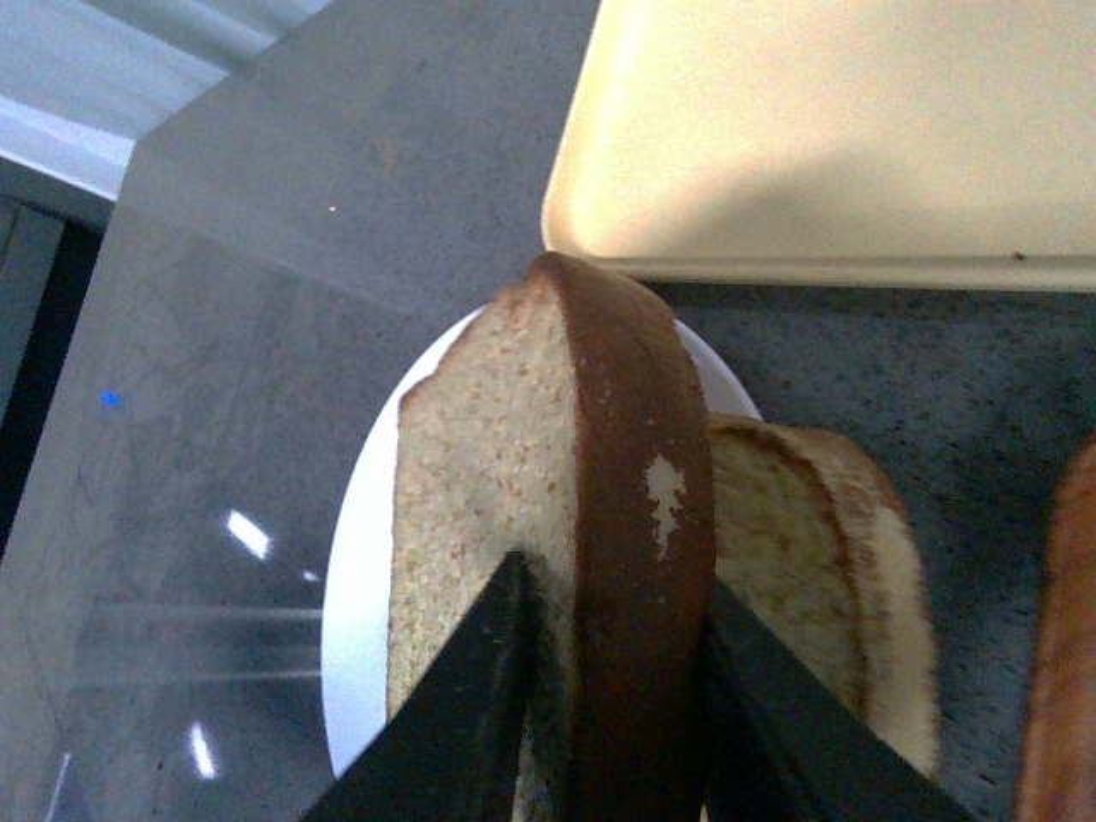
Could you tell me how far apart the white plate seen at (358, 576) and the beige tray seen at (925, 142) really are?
25.3 centimetres
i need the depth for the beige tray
17.3 centimetres
